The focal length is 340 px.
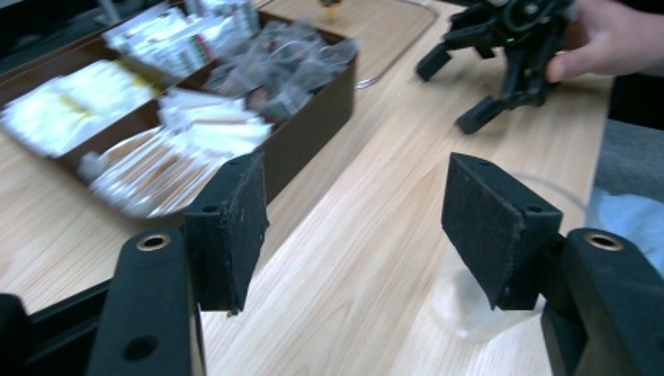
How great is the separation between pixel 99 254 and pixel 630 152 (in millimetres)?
1482

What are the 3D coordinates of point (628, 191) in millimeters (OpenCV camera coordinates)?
(906, 11, 1029)

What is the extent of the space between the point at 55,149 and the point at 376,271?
27.1cm

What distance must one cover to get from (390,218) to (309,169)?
0.085 m

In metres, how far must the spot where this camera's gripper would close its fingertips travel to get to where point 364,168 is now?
0.197

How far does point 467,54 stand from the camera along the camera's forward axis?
424mm

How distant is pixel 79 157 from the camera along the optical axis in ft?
0.834

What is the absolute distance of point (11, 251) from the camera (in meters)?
0.256

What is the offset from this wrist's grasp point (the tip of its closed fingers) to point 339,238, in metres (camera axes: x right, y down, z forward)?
(-0.005, 0.037, 0.149)

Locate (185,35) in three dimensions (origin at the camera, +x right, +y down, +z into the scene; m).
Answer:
(-0.146, -0.153, 0.337)

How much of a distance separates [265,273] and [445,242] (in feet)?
0.448

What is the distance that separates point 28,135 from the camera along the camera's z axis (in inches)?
11.00

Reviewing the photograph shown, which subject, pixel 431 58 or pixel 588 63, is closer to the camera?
pixel 588 63

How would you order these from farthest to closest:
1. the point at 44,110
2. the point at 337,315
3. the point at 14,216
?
the point at 44,110
the point at 14,216
the point at 337,315

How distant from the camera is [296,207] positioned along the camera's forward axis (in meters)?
0.279

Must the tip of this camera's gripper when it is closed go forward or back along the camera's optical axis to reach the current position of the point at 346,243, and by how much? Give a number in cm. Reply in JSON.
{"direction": "forward", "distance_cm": 14.7}

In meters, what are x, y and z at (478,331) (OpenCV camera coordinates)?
(0.093, 0.091, 0.215)

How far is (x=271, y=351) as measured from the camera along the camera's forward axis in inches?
8.31

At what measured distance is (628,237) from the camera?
1.045 feet

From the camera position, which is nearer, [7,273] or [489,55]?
[7,273]

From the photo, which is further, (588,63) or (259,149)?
(588,63)

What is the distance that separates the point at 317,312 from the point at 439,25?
16.78 inches

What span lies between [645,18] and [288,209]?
0.350 m

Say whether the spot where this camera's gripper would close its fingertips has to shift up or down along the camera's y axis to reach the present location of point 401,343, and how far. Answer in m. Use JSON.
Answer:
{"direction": "down", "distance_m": 0.096}

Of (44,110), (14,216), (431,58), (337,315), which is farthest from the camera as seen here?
(431,58)

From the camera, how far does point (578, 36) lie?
0.302m

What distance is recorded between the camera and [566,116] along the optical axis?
0.344 m
